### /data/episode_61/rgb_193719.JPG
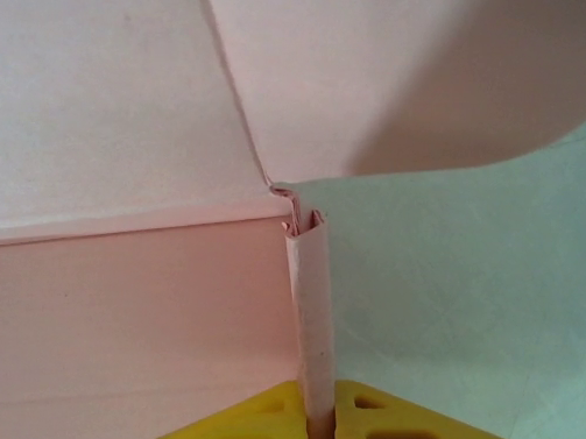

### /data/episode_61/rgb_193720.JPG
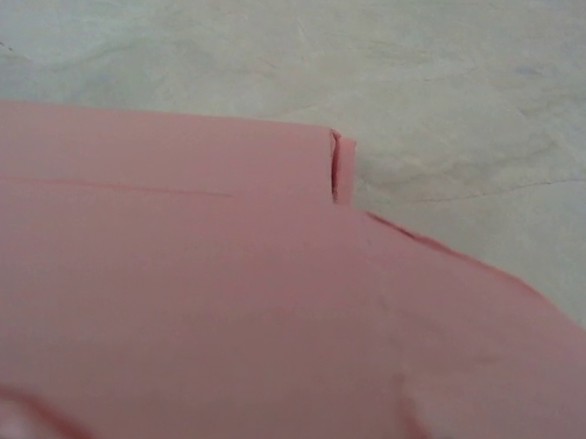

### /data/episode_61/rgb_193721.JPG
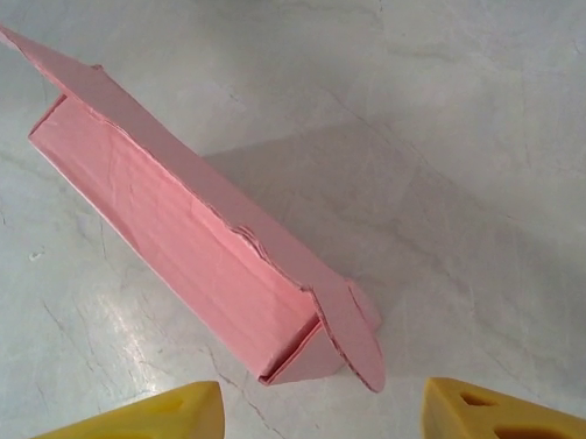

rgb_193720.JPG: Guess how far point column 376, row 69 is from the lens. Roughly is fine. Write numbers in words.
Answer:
Twenty-three centimetres.
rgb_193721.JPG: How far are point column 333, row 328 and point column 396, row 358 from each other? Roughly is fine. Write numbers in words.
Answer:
Thirteen centimetres.
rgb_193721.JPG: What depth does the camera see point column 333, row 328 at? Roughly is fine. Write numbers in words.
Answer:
Eleven centimetres.
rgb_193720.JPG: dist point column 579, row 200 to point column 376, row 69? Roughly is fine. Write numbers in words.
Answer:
Eleven centimetres.
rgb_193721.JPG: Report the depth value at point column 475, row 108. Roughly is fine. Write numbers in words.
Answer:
Twenty-six centimetres.
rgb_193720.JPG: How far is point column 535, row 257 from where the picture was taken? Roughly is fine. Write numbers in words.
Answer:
Seventeen centimetres.
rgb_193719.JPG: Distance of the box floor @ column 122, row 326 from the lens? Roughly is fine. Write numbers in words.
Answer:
Twelve centimetres.
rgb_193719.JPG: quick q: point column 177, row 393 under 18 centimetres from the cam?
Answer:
Yes.
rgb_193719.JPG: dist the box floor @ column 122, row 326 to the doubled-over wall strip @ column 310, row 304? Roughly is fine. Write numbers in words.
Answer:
Six centimetres.
